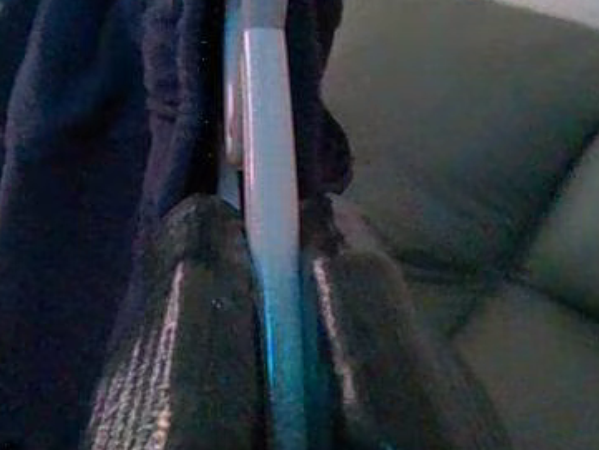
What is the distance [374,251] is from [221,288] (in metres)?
0.02

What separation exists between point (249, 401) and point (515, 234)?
0.88 meters

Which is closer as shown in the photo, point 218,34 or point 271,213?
point 271,213

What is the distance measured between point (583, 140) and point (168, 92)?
856mm

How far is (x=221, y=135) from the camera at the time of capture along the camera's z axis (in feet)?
0.34

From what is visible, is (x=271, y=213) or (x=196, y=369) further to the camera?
(x=271, y=213)

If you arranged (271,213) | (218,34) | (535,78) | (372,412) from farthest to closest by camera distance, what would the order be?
(535,78) > (218,34) > (271,213) > (372,412)

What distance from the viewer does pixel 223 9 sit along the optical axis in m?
0.11

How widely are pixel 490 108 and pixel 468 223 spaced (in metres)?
0.15

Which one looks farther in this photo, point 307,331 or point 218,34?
point 218,34

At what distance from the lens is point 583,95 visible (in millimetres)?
884

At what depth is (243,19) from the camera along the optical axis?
0.10 meters

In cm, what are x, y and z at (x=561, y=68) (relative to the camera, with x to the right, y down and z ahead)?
(33.2, -20.1, 89.3)

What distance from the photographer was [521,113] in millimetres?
890

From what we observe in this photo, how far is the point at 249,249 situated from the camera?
0.08 m

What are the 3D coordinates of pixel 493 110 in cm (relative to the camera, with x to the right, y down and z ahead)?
(24.9, -15.0, 89.8)

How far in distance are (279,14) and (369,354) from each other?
0.176 ft

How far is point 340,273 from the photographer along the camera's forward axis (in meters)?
0.07

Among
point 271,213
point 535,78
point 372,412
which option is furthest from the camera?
point 535,78

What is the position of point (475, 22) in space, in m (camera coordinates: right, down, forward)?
(0.240, -0.280, 0.943)

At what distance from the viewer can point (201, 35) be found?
108 millimetres

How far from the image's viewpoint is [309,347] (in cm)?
7.0
